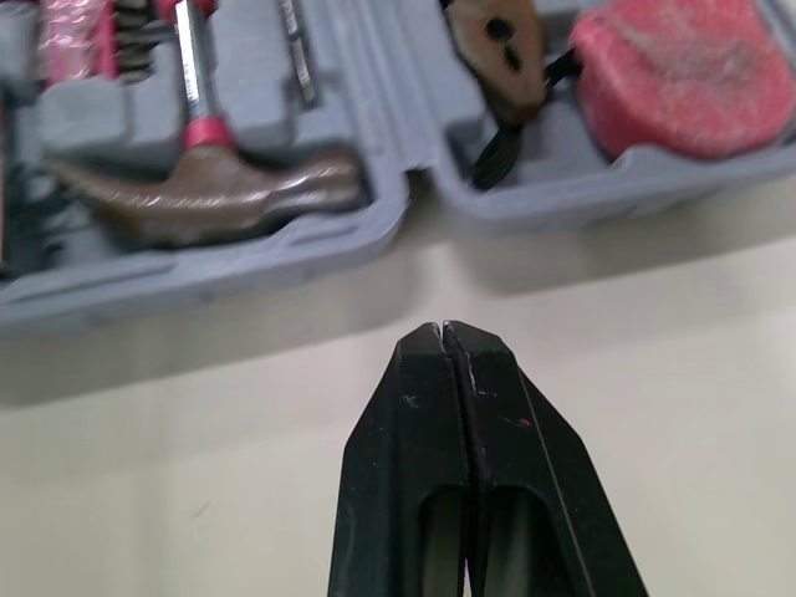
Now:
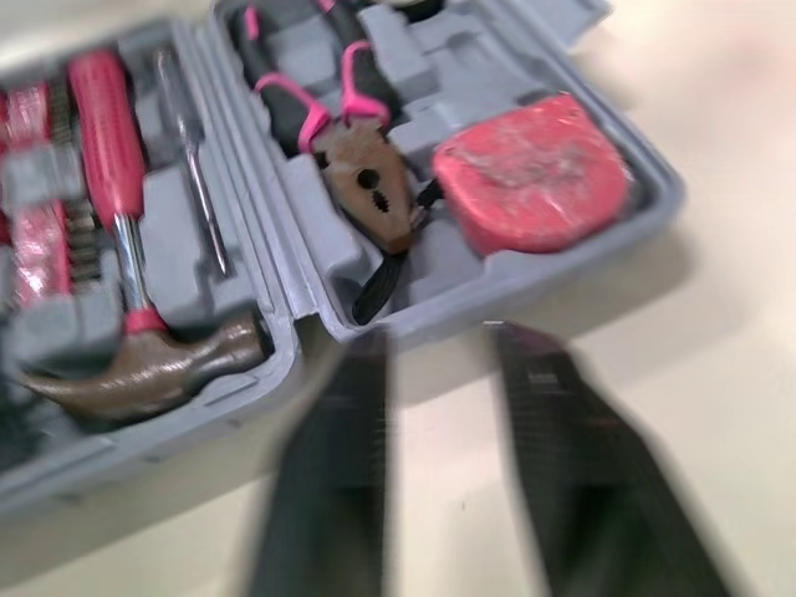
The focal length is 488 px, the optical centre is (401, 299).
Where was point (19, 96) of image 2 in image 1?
out of view
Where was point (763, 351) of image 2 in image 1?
[760, 378]
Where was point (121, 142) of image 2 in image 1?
out of view
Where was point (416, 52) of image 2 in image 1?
out of view
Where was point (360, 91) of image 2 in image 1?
out of view
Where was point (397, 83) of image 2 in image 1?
out of view
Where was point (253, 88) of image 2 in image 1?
out of view
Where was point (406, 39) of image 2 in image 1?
out of view
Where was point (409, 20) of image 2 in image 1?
out of view
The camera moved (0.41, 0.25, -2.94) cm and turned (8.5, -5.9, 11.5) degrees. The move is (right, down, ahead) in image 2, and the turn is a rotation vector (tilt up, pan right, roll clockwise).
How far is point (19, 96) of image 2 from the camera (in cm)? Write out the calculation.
Match in image 1: out of view, so can't triangulate
Estimated depth ≈ 22.6 cm
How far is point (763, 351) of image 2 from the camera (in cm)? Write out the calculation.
Match in image 1: (760, 378)
Lens distortion: small
Without the rotation = (760, 378) rotated by (-8.5, 5.9, -11.5) degrees = (873, 376)
Parallax in x = 873 - 763 = 110 px
Pixels from centre = 873 - 401 = 472 px
Depth = (focal length · move right - pixels from centre · move ahead) / parallax = (488 · 0.41 - 472 · (-2.94)) / 110 = (200.08 - (-1387.68)) / 110 = 1587.76 / 110 = 14.4 cm
